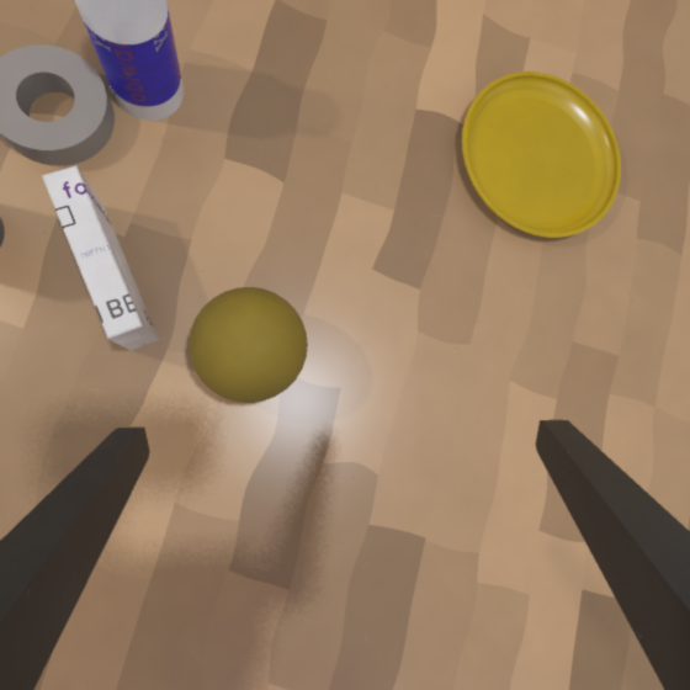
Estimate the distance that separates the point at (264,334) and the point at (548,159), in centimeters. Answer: 27
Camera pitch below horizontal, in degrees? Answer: 76
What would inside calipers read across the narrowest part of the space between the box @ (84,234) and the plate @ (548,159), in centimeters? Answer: 24
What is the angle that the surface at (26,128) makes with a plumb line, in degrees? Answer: 90
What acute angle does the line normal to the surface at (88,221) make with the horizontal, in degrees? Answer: 90
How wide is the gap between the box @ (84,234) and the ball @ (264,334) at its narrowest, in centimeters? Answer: 2
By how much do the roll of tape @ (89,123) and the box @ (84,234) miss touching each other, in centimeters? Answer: 3
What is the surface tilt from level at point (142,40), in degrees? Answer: 89
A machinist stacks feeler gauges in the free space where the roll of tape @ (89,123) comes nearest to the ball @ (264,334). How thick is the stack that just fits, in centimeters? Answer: 13
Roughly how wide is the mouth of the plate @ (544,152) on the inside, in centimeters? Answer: 12
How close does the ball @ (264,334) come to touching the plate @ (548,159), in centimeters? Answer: 16
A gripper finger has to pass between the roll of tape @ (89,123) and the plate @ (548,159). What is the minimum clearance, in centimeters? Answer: 24
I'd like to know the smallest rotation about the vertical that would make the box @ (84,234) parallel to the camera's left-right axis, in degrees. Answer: 66
